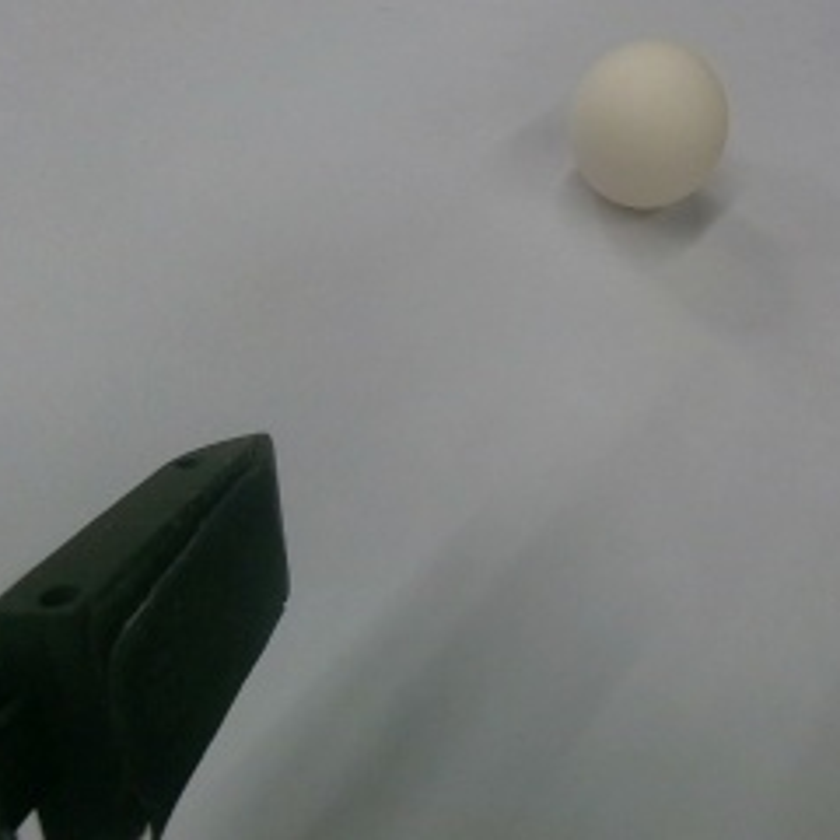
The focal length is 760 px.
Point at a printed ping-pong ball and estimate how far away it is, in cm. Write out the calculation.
Location: (652, 113)
Edge pixels: (572, 126), (726, 126)
Apparent size = 726 - 572 = 154 px
Real size ~ 3.7 cm
Distance = focal length * real size / apparent size = 760 * 3.7 / 154 = 18.3 cm
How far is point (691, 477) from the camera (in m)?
0.158
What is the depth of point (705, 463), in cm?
16.1
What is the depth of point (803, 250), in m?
0.202
